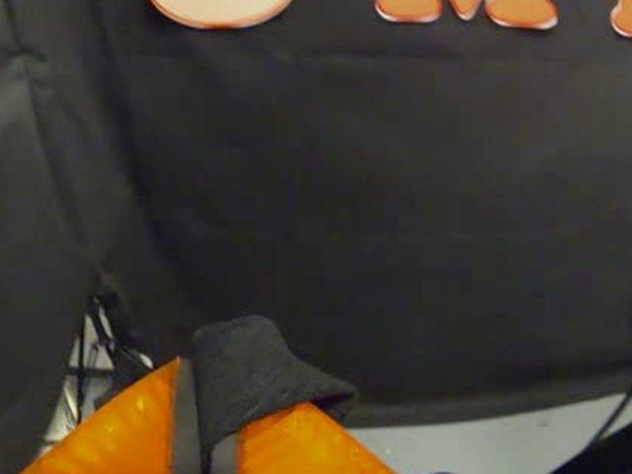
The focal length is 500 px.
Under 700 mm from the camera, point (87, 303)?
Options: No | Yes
No
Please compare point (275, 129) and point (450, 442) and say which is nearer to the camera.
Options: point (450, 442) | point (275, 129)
point (275, 129)
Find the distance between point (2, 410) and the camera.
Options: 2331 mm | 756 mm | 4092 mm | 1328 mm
756 mm
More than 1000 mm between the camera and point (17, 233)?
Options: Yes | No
No
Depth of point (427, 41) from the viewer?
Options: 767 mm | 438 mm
767 mm
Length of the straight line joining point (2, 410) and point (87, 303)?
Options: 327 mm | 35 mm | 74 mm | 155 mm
327 mm
